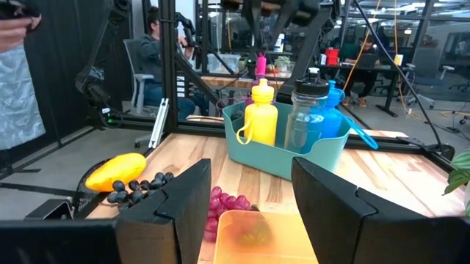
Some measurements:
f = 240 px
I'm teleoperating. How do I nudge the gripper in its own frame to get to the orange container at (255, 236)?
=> right: 1.8 cm, down: 18.9 cm, forward: 15.2 cm
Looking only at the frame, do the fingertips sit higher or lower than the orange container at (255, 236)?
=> higher
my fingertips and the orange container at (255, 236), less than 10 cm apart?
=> no
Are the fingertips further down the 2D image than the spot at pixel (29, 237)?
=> no
